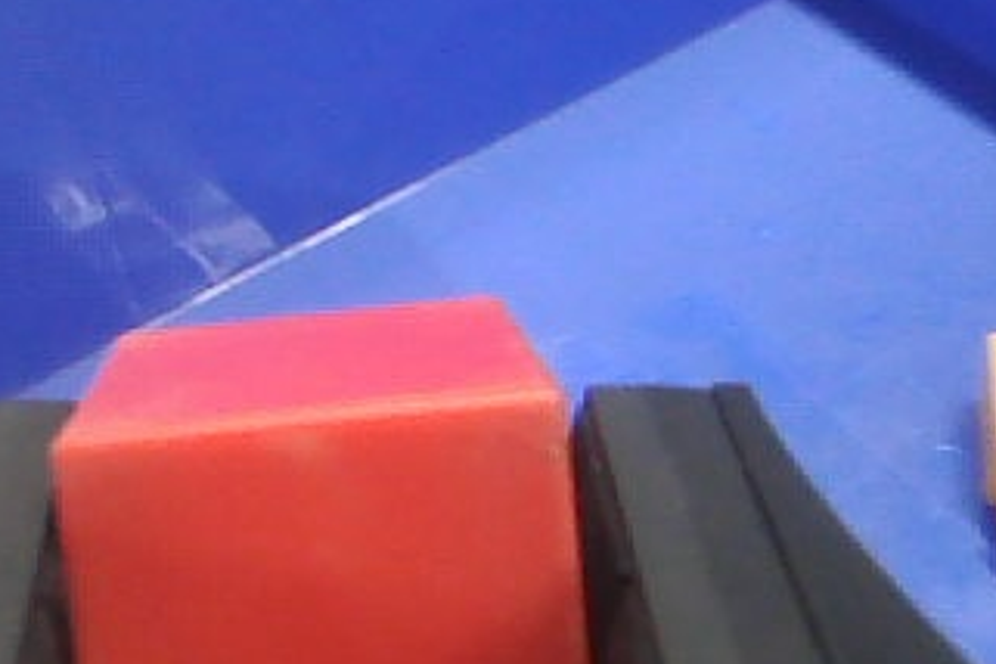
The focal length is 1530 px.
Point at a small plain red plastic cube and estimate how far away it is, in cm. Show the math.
Pixel: (321, 550)
Endpoints: (76, 637), (580, 591)
Apparent span = √((580 - 76)² + (637 - 591)²) = 506 px
True span ≈ 3.3 cm
Distance from the camera = focal length × true span / apparent span = 1530 × 3.3 / 506 = 10.0 cm
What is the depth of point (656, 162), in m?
0.55
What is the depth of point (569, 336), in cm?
49.3
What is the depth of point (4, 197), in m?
0.46
